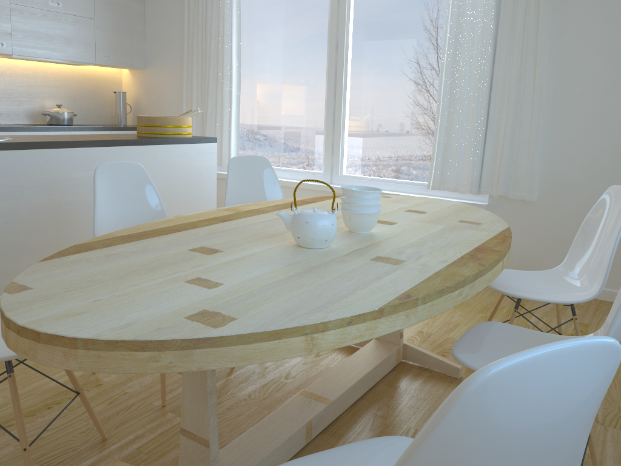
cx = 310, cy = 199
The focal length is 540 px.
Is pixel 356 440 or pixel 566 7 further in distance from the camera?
pixel 566 7

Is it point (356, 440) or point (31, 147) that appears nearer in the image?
point (356, 440)

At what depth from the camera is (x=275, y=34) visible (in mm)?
4854

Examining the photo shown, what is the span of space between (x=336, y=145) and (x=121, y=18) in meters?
2.65

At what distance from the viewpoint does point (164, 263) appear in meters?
1.45

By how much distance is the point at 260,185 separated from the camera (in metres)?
3.05

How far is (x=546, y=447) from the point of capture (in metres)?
0.64

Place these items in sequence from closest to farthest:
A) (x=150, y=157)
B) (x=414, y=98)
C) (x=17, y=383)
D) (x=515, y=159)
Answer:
(x=17, y=383), (x=150, y=157), (x=515, y=159), (x=414, y=98)

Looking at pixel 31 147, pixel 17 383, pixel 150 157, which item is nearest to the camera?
pixel 17 383

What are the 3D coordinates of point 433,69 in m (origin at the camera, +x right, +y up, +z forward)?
(0.94, 0.99, 4.09)

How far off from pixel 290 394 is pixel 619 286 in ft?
8.04

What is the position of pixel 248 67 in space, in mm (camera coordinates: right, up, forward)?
(-586, 1240, 5064)

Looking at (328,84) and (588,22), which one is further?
(328,84)

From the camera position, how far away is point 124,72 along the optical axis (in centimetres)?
590

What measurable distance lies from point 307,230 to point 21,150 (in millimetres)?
1833

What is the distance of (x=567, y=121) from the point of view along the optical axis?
3533mm

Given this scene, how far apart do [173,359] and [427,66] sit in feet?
11.7

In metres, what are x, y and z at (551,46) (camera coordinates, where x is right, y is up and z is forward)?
(1.59, 1.01, 3.54)

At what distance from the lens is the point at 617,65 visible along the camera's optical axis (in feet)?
11.0

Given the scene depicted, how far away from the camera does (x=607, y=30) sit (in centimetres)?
335

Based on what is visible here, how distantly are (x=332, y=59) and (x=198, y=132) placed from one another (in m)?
1.58

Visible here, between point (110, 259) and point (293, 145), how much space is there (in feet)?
11.4

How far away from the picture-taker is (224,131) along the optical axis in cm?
506
